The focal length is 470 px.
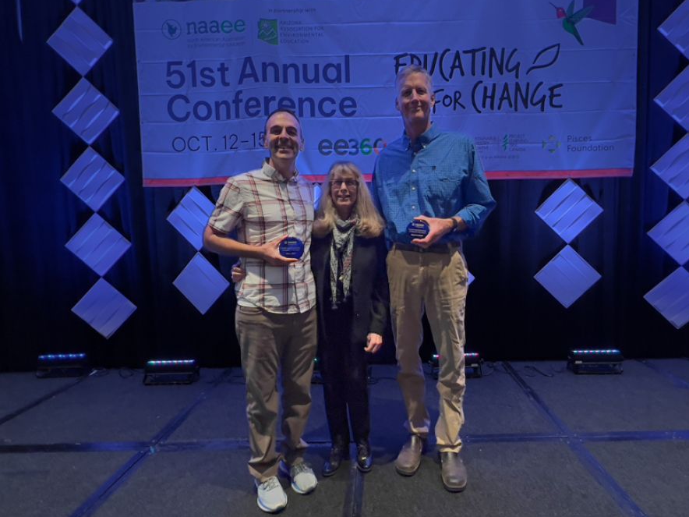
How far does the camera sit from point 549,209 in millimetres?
3094

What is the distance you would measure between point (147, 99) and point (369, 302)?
2.24m

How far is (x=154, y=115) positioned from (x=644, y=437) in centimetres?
332

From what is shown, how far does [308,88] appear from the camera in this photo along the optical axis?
3.05 metres

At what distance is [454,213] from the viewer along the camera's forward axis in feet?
6.14

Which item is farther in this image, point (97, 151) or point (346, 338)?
point (97, 151)

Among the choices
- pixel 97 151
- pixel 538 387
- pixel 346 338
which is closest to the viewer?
pixel 346 338

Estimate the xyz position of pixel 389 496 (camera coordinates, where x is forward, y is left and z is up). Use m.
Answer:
(1.78, -0.17, -0.90)

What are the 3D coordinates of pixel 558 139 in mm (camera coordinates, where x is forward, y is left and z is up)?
(2975, -1393, 769)

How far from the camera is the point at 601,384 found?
2775 millimetres

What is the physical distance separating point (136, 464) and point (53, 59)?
105 inches

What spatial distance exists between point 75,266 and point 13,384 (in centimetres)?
84

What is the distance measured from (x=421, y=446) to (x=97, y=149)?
282cm

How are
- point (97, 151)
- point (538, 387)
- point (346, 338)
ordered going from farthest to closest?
point (97, 151), point (538, 387), point (346, 338)

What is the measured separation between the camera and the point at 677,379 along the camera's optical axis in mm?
2786

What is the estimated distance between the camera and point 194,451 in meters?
2.23

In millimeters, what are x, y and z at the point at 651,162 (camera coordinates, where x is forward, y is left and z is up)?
(3050, -2082, 648)

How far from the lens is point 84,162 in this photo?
331 centimetres

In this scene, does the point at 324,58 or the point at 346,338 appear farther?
the point at 324,58

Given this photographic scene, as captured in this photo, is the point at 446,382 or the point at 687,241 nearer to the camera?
the point at 446,382

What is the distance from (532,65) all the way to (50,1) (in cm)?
316

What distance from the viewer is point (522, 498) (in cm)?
171

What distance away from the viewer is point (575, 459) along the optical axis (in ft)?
6.40
